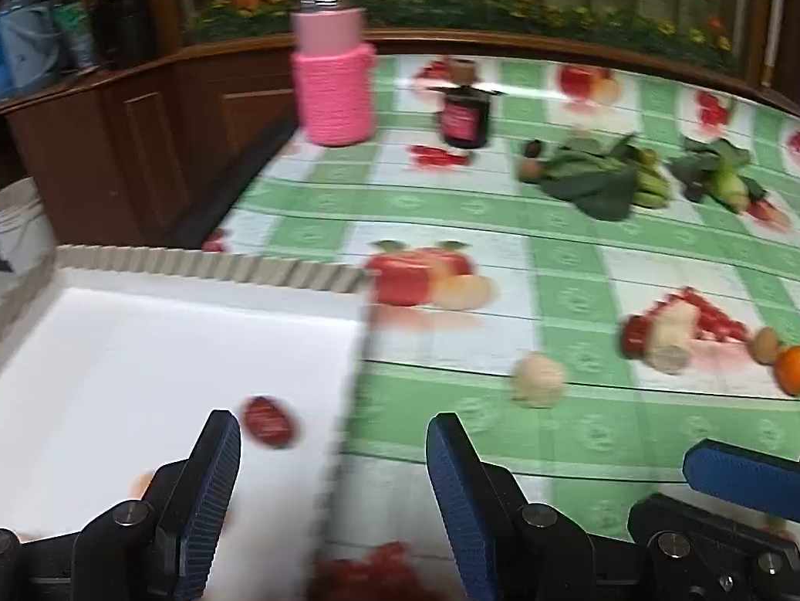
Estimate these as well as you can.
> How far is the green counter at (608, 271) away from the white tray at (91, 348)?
Around 0.352 m
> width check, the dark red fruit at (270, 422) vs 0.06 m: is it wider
Nope
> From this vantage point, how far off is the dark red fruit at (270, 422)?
Around 0.208 m
